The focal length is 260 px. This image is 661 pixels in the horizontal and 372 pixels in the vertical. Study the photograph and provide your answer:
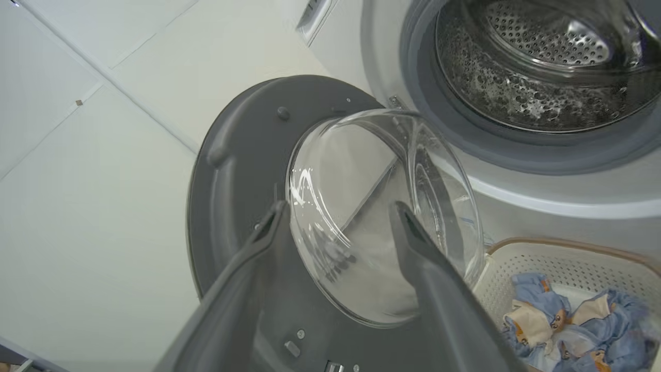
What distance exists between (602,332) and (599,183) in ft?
0.78

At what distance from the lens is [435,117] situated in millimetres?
451

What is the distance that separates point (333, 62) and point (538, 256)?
56.6 cm

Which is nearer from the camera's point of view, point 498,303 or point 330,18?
point 330,18

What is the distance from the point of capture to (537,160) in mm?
381

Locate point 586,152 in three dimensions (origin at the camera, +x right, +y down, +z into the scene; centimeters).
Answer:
(34.6, -6.8, 32.8)

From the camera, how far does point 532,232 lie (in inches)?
19.37

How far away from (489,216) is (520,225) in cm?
6.2

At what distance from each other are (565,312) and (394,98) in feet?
1.66

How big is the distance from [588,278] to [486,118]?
355mm

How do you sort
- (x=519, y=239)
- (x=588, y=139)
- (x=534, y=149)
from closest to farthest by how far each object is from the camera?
(x=588, y=139) < (x=534, y=149) < (x=519, y=239)

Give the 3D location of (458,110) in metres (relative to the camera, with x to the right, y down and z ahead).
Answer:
(0.230, -0.165, 0.450)

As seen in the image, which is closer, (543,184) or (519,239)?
(543,184)

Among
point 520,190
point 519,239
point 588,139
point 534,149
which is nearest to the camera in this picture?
point 588,139

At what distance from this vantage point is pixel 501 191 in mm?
482

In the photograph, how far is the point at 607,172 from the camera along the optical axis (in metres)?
0.32

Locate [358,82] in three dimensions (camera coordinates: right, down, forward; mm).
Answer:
(57, -240, 504)

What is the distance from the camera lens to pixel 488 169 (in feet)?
1.55

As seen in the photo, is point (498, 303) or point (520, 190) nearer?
point (520, 190)

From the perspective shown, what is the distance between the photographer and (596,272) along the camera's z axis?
0.43 metres

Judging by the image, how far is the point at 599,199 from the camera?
354 millimetres

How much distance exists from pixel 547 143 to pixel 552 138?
0.01m

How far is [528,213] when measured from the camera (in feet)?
1.50
